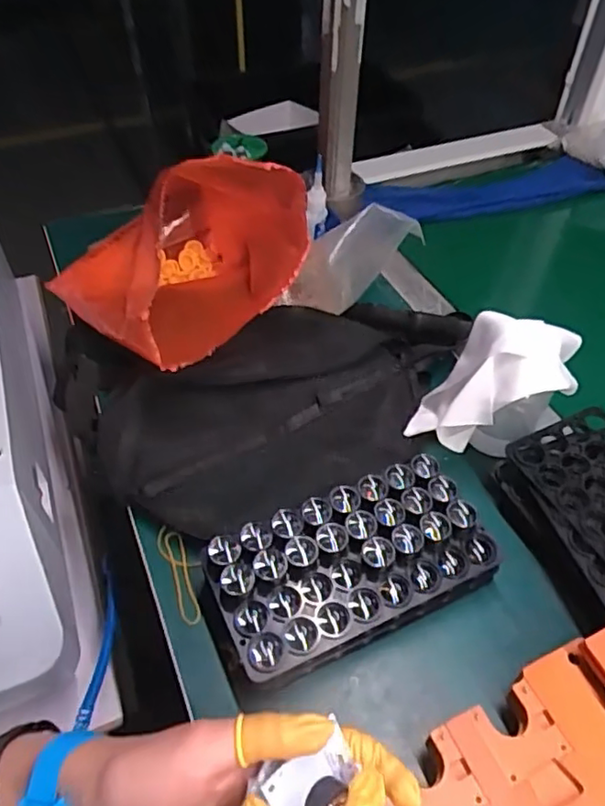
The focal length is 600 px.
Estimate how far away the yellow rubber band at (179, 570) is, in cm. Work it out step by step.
Edge pixels: (163, 526), (196, 625)
Actual size ≈ 7.8 cm
Apparent size = √((196 - 163)² + (625 - 526)²) = 104 px
Depth = focal length · actual size / apparent size = 600 · 7.8 / 104 = 45.0 cm
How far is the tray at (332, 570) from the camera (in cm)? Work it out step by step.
Edge pixels: (222, 624), (477, 512)
Actual size ≈ 19.8 cm
Apparent size = √((477 - 222)² + (624 - 512)²) = 279 px
Depth = focal length · actual size / apparent size = 600 · 19.8 / 279 = 42.6 cm
